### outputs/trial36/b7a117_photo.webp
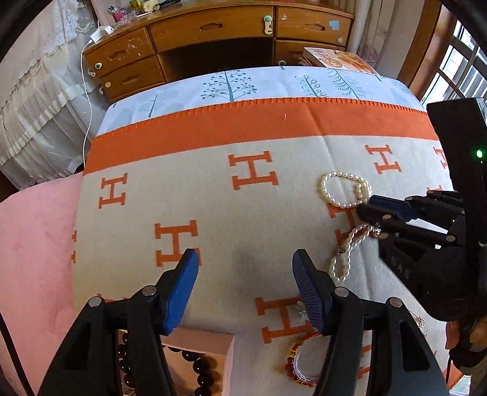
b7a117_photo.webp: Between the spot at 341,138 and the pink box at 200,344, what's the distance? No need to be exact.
259 mm
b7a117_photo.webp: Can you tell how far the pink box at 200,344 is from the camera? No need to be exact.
106 mm
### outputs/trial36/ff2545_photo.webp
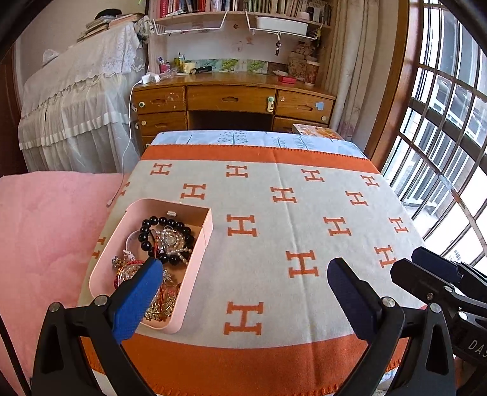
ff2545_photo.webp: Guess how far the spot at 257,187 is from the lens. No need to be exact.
389 mm
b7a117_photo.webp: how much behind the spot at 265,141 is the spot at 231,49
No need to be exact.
454 mm
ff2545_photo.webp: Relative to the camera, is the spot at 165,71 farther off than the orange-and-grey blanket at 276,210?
yes
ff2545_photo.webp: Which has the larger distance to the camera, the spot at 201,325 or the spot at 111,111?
the spot at 111,111
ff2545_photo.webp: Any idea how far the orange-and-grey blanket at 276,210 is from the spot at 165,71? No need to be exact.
1375 mm
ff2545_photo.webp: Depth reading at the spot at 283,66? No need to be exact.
1239 mm
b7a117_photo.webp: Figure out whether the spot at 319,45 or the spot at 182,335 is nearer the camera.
the spot at 182,335
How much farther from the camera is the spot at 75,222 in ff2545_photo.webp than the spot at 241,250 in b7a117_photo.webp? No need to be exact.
263 mm
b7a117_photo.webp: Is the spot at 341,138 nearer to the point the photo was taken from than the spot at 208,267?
no
